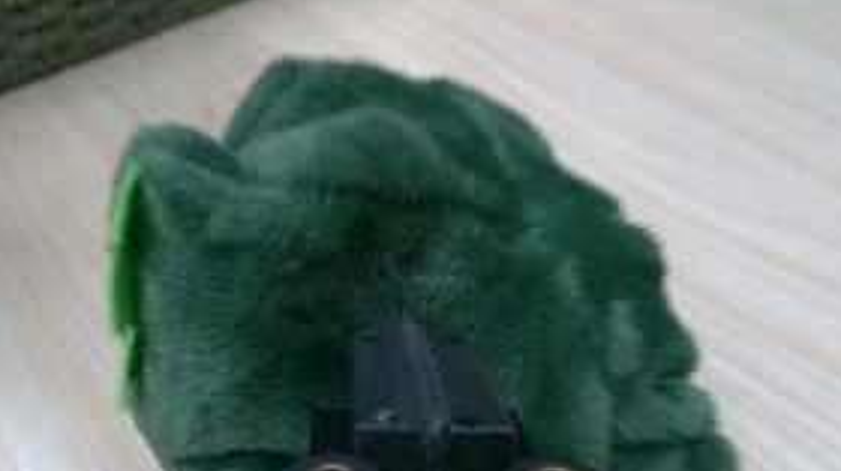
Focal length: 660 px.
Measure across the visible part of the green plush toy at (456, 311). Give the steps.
Actual size ≈ 10.3 cm
Opposite edges: (111, 294), (678, 323)
Size in the image = √((678 − 111)² + (323 − 294)²) = 568 px
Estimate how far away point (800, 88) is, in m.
0.282
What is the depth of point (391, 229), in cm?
9.8
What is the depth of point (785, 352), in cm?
20.2
